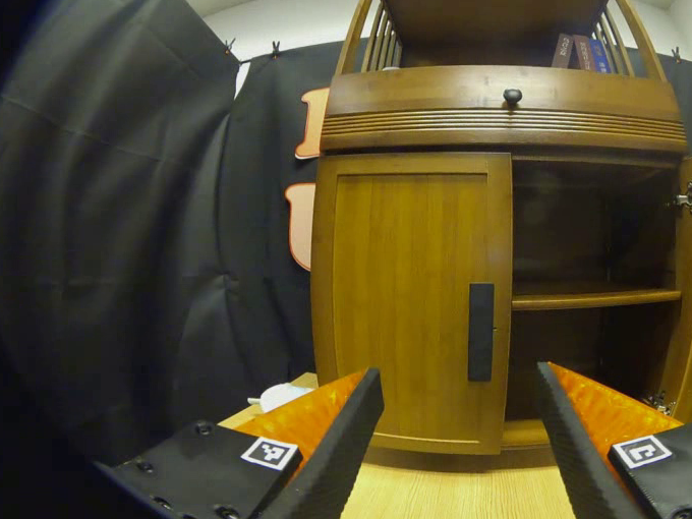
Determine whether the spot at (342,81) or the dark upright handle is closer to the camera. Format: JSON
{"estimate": "dark upright handle"}
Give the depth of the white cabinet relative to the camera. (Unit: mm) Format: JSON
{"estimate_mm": null}
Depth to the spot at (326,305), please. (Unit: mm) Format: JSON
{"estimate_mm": 478}
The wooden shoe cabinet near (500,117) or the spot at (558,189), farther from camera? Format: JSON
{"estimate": "spot at (558,189)"}
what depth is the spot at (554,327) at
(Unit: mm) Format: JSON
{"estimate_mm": 651}
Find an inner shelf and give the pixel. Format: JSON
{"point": [591, 297]}
